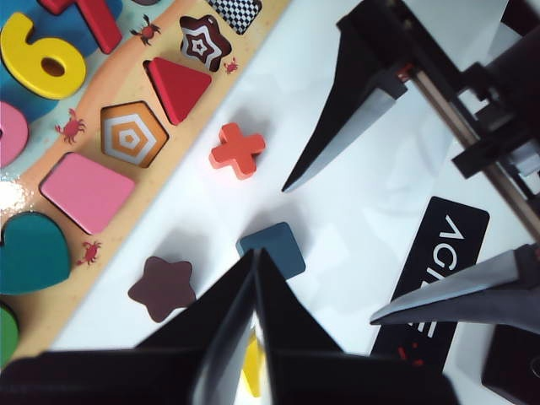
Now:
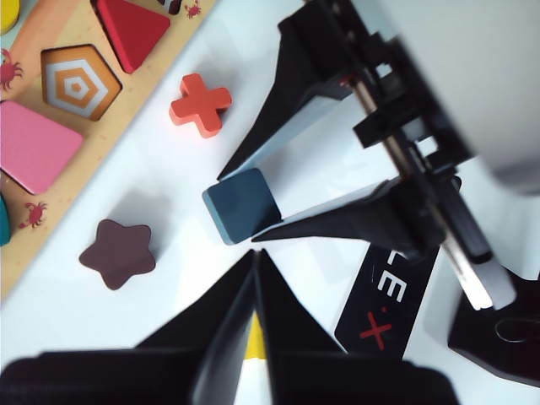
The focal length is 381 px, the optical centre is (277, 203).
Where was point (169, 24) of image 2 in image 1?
[210, 80]
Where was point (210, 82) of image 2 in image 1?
[246, 130]
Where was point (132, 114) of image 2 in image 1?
[176, 160]
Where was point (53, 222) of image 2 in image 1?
[106, 259]
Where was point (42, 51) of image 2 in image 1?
[102, 109]
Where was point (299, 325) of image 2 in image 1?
on the gripper
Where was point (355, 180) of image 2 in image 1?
[382, 216]
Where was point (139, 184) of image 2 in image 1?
[182, 223]
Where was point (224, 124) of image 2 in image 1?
[258, 167]
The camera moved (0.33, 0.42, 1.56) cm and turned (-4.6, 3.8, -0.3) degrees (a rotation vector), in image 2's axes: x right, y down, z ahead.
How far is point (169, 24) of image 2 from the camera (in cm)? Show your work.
In image 1: (210, 80)
Lens distortion: small
Without the rotation = (210, 80) rotated by (4.6, -3.8, 0.3) degrees = (182, 43)
Disparity in y = 43 - 24 = 19 px
Pixels from centre = 43 - 203 = -160 px
Depth = (focal length × move down - pixels from centre × move ahead) / disparity = (381 × 0.42 - (-160) × 1.56) / 19 = (160.02 - (-249.6)) / 19 = 409.62 / 19 = 21.6 cm
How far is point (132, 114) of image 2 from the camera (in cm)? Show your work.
In image 1: (176, 160)
Lens distortion: small
Without the rotation = (176, 160) rotated by (4.6, -3.8, 0.3) degrees = (147, 127)
Disparity in x = 147 - 132 = 15 px
Pixels from centre = 147 - 277 = -130 px
Depth = (focal length × move right - pixels from centre × move ahead) / disparity = (381 × 0.33 - (-130) × 1.56) / 15 = (125.73 - (-202.8)) / 15 = 328.53 / 15 = 21.9 cm
